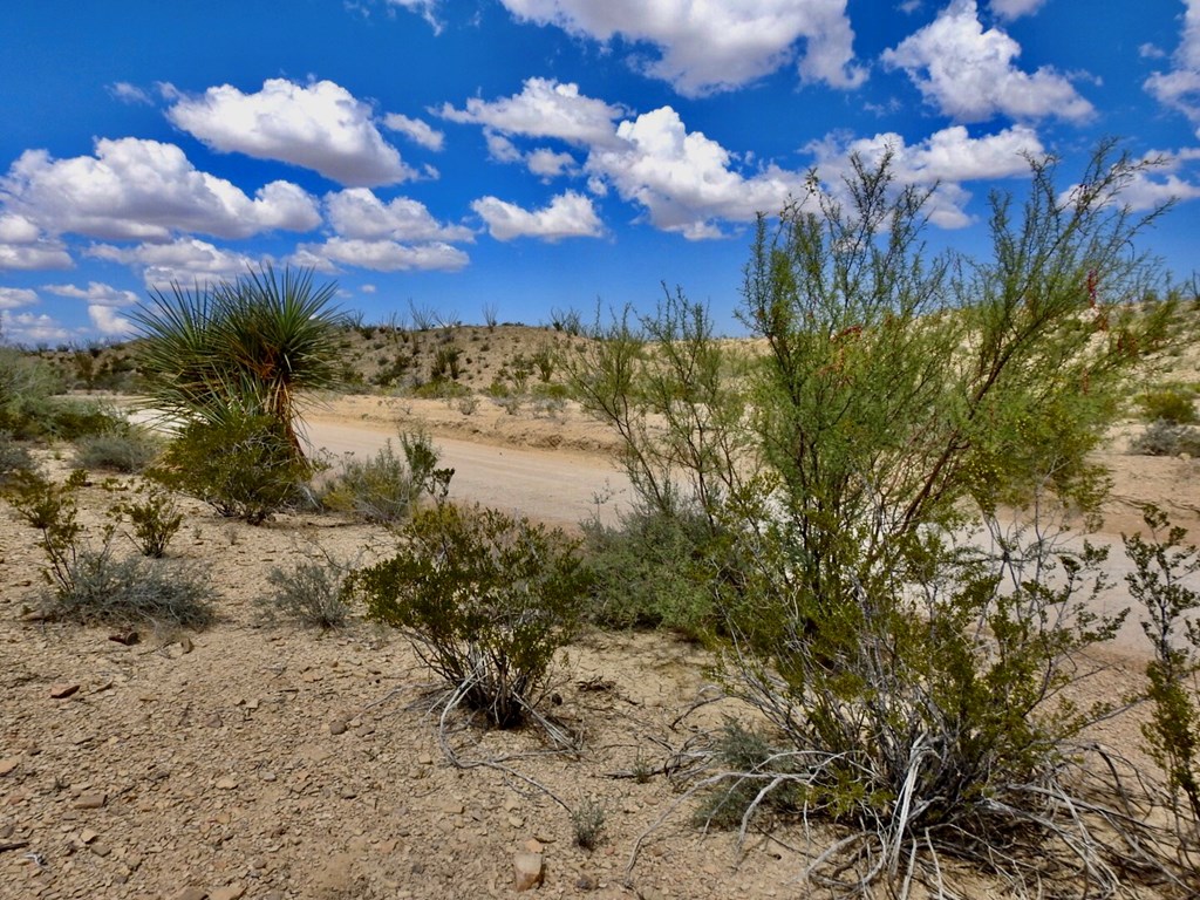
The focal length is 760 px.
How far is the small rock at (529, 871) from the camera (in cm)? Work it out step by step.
Opposite edges: (524, 851), (524, 891)
Actual size ≈ 16.2 cm
Apparent size = 891 - 851 = 40 px
Depth = focal length · actual size / apparent size = 760 · 16.2 / 40 = 307.8 cm
